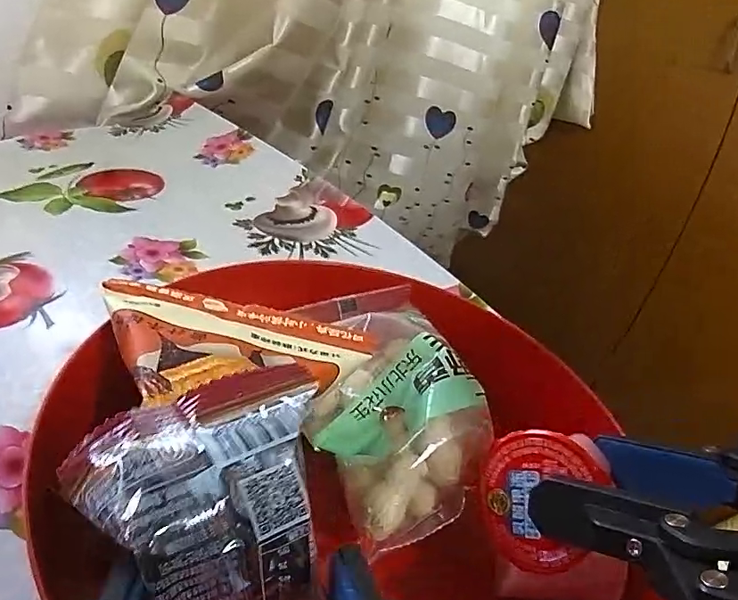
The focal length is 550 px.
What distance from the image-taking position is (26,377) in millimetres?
205

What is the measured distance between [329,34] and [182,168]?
202 millimetres

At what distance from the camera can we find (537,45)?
0.749m

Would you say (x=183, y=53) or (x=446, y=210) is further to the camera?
(x=446, y=210)

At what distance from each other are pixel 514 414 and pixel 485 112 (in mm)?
642

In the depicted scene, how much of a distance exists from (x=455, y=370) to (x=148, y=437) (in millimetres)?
110

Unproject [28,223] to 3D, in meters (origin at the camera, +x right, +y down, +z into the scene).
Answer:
(-0.218, -0.061, 0.312)

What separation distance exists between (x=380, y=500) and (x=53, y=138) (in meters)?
0.466

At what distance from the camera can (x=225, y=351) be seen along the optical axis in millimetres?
148

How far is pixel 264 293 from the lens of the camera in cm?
22.0

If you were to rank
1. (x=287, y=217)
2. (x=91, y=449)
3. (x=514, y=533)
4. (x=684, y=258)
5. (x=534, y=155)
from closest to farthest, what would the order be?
1. (x=91, y=449)
2. (x=514, y=533)
3. (x=287, y=217)
4. (x=684, y=258)
5. (x=534, y=155)

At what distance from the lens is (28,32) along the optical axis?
0.427m

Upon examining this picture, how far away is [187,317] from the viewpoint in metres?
0.159

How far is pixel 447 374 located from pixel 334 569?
0.093 m

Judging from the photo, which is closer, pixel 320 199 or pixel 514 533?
pixel 514 533

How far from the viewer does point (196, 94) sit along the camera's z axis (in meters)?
0.505

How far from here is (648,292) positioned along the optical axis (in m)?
0.836

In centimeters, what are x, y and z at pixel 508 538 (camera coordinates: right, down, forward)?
(4.9, 7.4, 16.3)

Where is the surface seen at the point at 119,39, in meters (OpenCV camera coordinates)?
(-0.220, -0.270, 0.458)

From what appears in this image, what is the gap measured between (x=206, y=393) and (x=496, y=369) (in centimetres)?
15.9

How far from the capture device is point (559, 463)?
156mm

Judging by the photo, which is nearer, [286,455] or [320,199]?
[286,455]

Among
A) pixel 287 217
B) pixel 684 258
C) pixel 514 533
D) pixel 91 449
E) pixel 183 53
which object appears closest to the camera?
pixel 91 449
